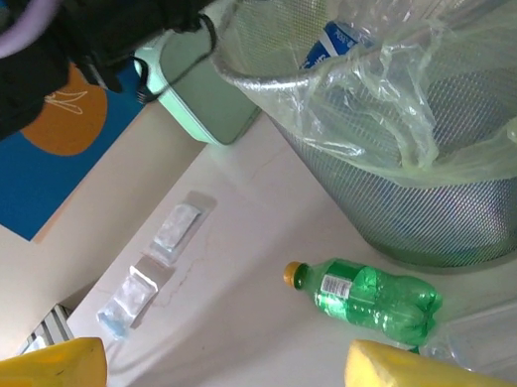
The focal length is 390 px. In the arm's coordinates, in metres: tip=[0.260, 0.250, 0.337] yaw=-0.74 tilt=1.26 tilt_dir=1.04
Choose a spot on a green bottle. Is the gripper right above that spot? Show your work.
Green bottle: pixel (362, 295)
Where the gripper would land: below the picture
Gap right in the picture ≈ -0.015 m
Gap up in the picture ≈ 0.154 m
Picture right, in the arm's axes = (cos(yaw), sin(yaw)) = (cos(-0.74), sin(-0.74)) = (0.738, -0.674)
Picture up, in the arm's axes = (-sin(yaw), cos(yaw)) = (0.674, 0.738)
Move = gap right × picture right + gap up × picture up = -0.015 × (0.738, -0.674) + 0.154 × (0.674, 0.738) = (0.093, 0.124) m
Target = tip + move = (0.260, 0.250) + (0.093, 0.124) = (0.353, 0.374) m
Distance to move = √(0.093² + 0.124²) = 0.155 m
Lined up (within 0.02 m)? 0.155 ≥ 0.02, so no
